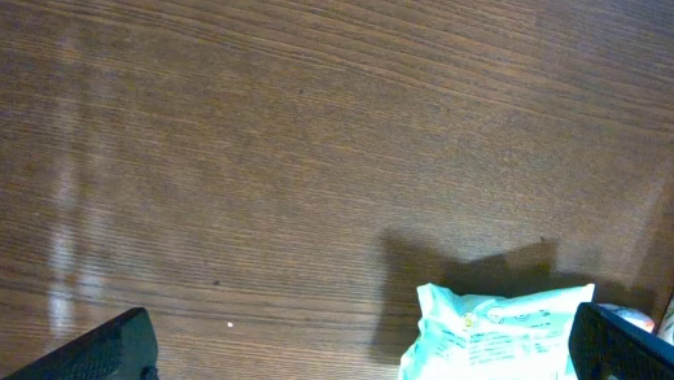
Distance of the surface at (x=315, y=30) from the lens? 24.0 centimeters.
How far away does the surface at (x=522, y=60) sit from the point where this was shot? 25.3 centimeters.
For my depth test, please say which of the surface at (x=35, y=61) and the surface at (x=399, y=330) is the farther object. The surface at (x=399, y=330).
depth from camera for the surface at (x=224, y=222) 25.8 centimeters.
From this vantage point, how far off is the surface at (x=14, y=367)? 26.5 centimeters.
Say the depth of the surface at (x=138, y=18). 23.3 centimeters.
What's the as-the-crow-flies distance from the surface at (x=315, y=30) to the surface at (x=522, y=60)? 12.9 centimeters.
